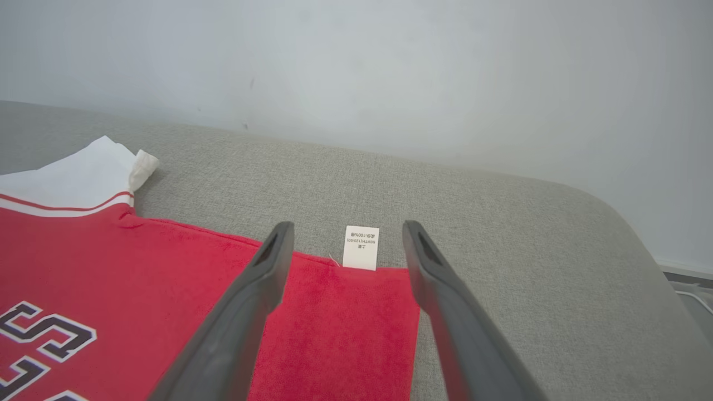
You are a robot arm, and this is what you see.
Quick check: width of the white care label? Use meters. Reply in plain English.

Maybe 0.025 m.

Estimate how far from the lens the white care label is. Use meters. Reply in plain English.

I'd estimate 0.208 m.

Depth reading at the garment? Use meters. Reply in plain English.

0.189 m.

